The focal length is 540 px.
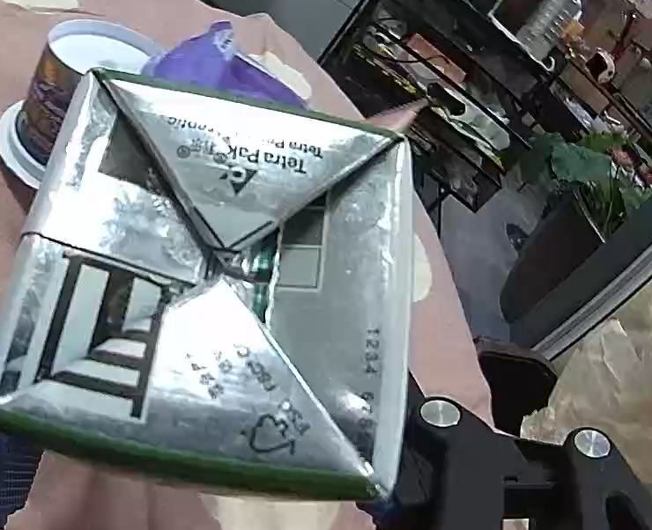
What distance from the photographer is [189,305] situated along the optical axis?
7.5cm

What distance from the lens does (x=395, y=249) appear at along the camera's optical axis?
0.282 ft

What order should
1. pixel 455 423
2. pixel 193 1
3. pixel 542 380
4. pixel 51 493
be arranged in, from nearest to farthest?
1. pixel 455 423
2. pixel 51 493
3. pixel 193 1
4. pixel 542 380

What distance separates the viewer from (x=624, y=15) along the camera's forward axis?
3747 millimetres

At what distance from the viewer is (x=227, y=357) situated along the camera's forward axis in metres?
0.074

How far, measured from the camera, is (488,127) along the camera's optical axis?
85.4 cm

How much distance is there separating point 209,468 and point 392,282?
3.8cm

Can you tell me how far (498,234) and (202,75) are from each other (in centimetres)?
285.9

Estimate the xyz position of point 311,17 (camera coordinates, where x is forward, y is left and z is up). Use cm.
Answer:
(133.1, 1.8, 64.9)

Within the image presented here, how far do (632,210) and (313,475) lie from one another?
2.369 meters

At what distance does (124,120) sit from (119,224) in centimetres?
1.9

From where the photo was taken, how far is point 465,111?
831 millimetres

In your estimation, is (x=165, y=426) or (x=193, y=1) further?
(x=193, y=1)

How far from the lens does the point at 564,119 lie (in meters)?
3.571

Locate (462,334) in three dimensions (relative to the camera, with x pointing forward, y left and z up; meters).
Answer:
(0.361, -0.094, -0.048)

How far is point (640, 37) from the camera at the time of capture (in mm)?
3789

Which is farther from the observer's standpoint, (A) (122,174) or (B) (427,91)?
(B) (427,91)

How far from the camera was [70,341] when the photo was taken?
69 millimetres

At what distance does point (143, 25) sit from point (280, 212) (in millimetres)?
353

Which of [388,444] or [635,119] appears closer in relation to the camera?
[388,444]

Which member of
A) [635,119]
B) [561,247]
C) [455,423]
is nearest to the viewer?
[455,423]

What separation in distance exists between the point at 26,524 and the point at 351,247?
0.467ft

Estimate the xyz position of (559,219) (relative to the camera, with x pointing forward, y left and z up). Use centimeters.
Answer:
(214.9, -100.3, 15.0)
